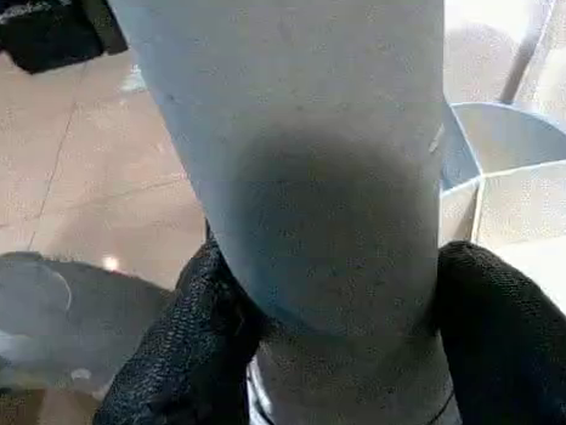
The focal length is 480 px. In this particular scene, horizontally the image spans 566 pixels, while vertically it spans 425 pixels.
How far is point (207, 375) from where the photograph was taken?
7.4 centimetres

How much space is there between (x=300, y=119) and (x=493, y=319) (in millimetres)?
48

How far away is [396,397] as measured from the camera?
98 mm

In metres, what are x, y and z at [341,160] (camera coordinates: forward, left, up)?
(0.064, -0.008, 0.007)

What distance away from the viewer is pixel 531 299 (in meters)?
0.078

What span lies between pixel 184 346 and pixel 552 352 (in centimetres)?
5.6

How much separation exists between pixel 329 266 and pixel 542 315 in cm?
3.6

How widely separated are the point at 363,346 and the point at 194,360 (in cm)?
3.1

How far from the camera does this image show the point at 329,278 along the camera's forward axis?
77 mm

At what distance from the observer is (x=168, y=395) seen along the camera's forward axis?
0.069 m

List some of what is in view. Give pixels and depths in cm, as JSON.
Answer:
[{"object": "leg", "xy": [307, 109], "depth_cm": 6.0}]

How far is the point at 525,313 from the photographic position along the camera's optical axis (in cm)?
7.6

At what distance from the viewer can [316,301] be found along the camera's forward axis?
3.17 inches

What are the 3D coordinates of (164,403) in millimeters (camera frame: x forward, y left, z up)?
(68, 17, -27)

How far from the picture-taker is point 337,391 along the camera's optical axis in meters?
0.096
